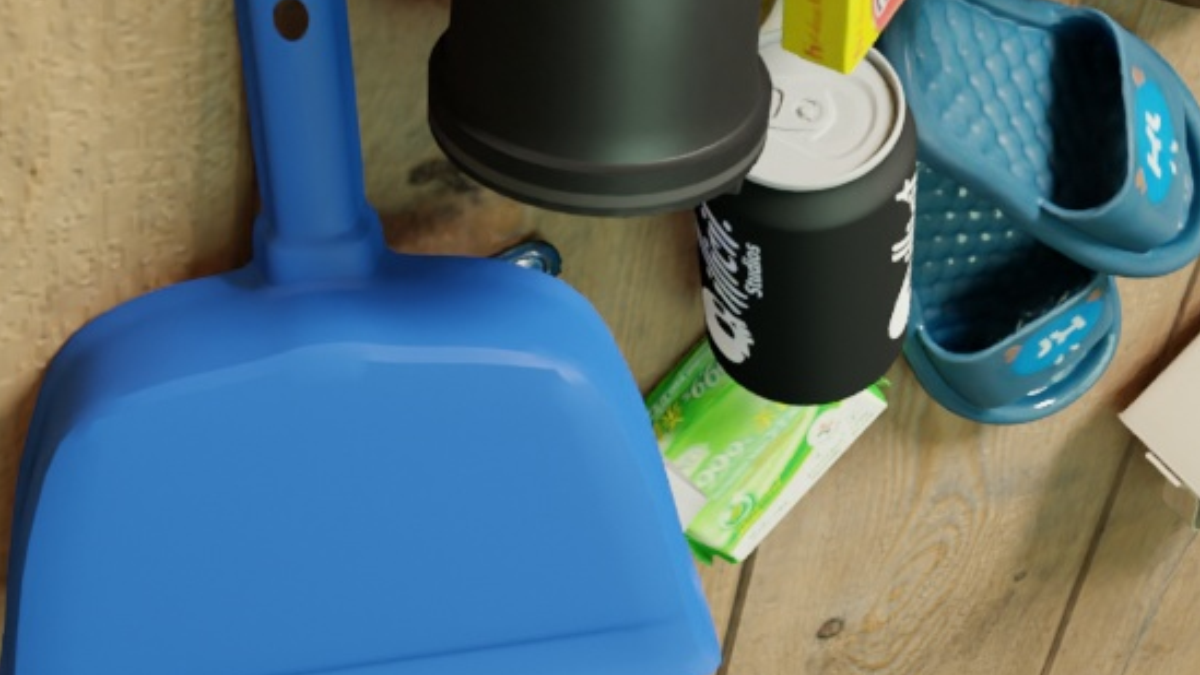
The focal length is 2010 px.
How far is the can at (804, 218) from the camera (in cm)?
74.0
